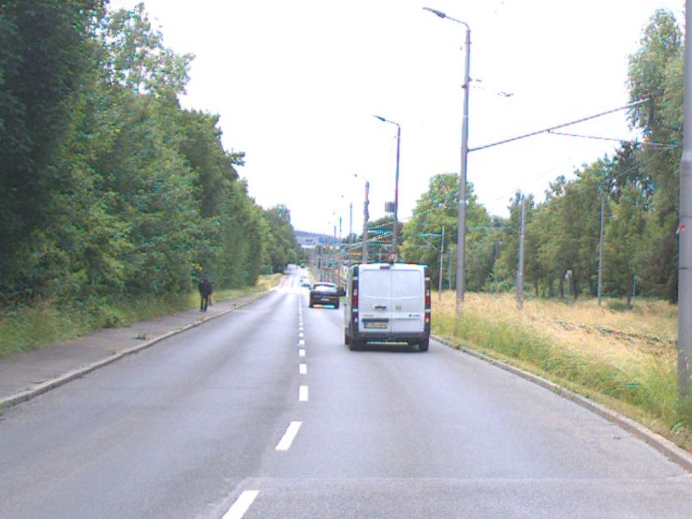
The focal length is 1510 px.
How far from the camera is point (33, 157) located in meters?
33.0

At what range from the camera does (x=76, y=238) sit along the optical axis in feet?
128

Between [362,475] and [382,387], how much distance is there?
34.0ft

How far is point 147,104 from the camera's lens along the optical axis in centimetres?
5508

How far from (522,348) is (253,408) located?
12.2m

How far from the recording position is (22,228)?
34648 millimetres

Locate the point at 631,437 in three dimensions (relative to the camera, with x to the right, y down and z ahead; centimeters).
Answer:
(295, 175, 1541)

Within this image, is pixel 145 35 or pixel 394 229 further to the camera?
pixel 394 229

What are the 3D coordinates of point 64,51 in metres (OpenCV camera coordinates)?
(-5.88, -4.19, 32.93)

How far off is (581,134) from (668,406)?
26.5 meters

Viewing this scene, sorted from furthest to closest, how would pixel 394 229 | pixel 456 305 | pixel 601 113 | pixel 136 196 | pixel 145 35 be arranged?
pixel 394 229 → pixel 145 35 → pixel 136 196 → pixel 601 113 → pixel 456 305

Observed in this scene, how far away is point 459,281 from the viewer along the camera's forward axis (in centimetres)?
4275

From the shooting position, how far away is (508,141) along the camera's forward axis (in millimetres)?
42901

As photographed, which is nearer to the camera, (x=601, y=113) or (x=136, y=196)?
(x=601, y=113)

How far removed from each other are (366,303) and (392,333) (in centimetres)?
87

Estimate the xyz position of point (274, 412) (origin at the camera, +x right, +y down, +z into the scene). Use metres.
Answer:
(-0.83, 1.75, 18.34)

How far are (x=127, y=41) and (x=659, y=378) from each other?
39216 mm

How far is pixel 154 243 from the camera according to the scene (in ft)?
177

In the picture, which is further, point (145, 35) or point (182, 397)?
point (145, 35)

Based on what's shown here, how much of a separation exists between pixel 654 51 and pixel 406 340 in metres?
44.4

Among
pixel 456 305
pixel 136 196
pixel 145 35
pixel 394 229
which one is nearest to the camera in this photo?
pixel 456 305

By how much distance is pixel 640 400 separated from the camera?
18.8 metres

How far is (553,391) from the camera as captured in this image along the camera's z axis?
21967mm
